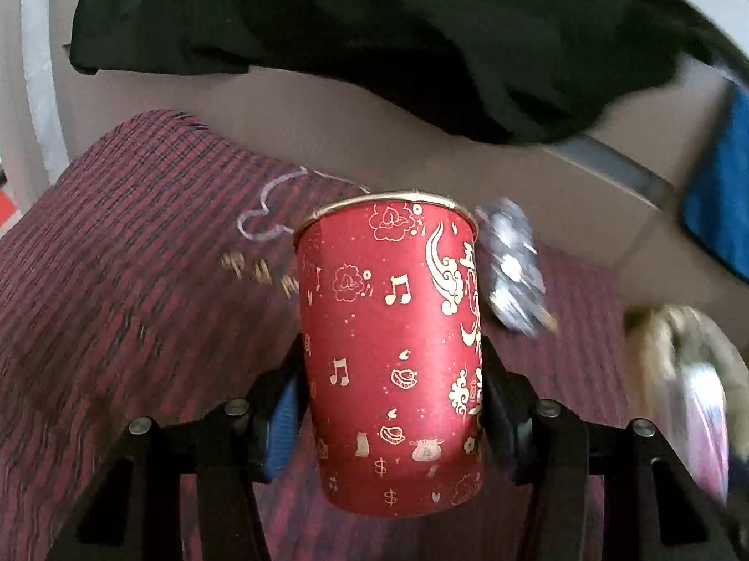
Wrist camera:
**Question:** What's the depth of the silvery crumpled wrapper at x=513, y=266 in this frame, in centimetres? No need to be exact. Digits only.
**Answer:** 24

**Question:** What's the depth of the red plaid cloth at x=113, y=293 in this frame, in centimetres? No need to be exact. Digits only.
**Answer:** 19

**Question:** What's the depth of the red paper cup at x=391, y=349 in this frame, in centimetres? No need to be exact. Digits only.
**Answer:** 8

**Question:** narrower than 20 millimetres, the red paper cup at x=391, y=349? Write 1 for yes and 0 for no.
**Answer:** 0

